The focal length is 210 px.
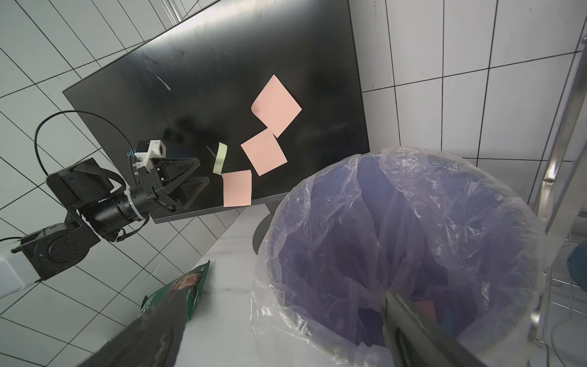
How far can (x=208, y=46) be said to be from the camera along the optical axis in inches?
14.24

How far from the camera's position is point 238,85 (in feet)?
1.259

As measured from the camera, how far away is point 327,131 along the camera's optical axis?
396mm

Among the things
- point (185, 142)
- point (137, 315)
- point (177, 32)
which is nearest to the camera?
point (177, 32)

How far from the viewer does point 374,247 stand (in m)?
0.378

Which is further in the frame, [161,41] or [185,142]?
[185,142]

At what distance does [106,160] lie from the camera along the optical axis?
0.579m

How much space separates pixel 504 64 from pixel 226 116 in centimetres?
46.8

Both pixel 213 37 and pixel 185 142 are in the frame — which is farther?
pixel 185 142

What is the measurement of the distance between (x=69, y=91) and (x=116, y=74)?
147 millimetres

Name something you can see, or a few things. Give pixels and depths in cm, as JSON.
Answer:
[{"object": "narrow green note", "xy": [220, 158], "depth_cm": 47.0}, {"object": "black monitor", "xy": [222, 79], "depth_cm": 38.5}]

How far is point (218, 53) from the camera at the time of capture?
14.34 inches

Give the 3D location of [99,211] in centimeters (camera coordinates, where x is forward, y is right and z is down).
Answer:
(33.2, -30.1, 4.3)

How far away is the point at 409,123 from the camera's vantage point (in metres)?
0.439

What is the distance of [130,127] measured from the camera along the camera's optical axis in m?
0.481

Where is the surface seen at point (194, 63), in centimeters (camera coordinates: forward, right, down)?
(38.0, -16.9, -20.7)

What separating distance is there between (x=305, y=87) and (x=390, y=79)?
18.4 cm

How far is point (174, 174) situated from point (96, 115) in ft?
0.964
